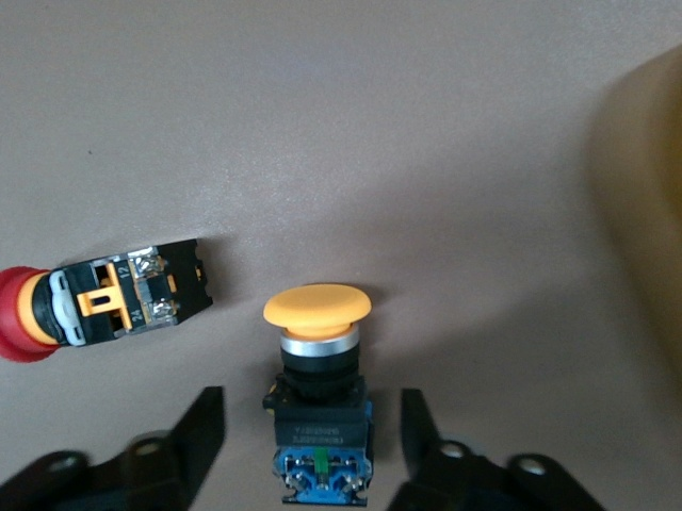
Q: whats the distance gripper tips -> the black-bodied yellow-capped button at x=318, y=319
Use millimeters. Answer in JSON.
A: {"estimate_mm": 43}
